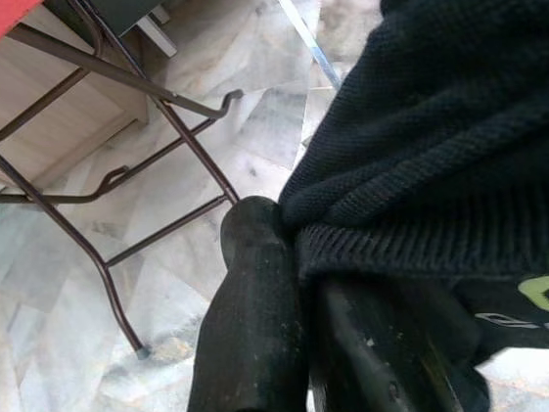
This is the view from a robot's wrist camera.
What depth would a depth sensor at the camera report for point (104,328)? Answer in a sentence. The depth is 1042 mm.
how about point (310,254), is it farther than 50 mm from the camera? Yes.
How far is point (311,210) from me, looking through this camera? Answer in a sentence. The depth is 73 mm.
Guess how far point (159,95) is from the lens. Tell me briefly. Roughly 726 mm from the viewpoint.
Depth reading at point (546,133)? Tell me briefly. Looks like 72 mm.
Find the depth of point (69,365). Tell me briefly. Roughly 1046 mm.
